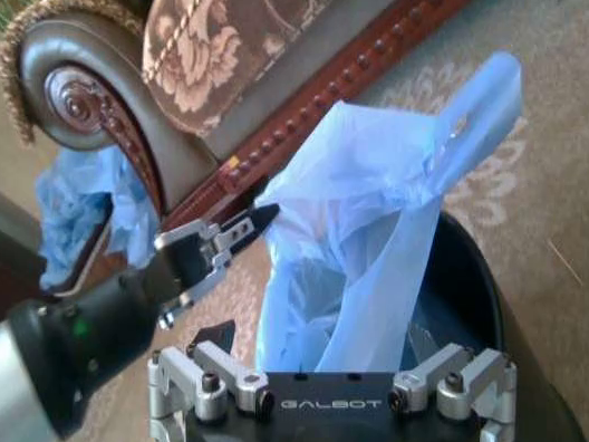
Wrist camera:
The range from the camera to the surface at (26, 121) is 86 centimeters.
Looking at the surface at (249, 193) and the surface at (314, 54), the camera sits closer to the surface at (314, 54).
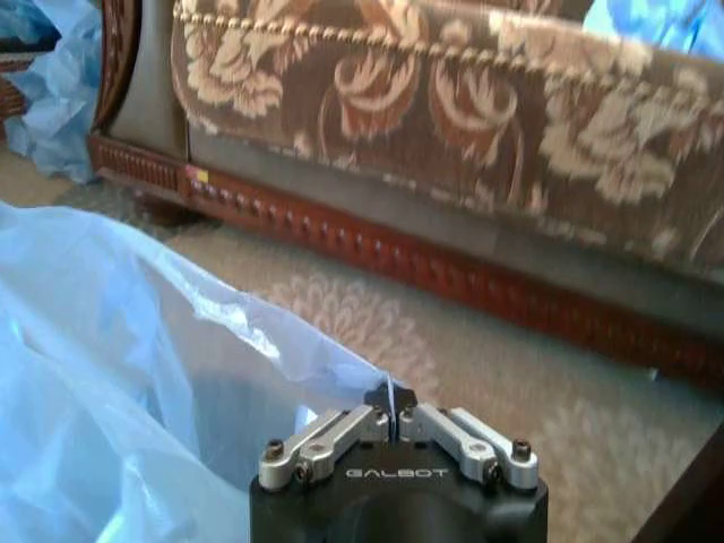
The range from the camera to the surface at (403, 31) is 57 centimeters.
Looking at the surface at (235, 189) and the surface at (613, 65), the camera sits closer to the surface at (613, 65).
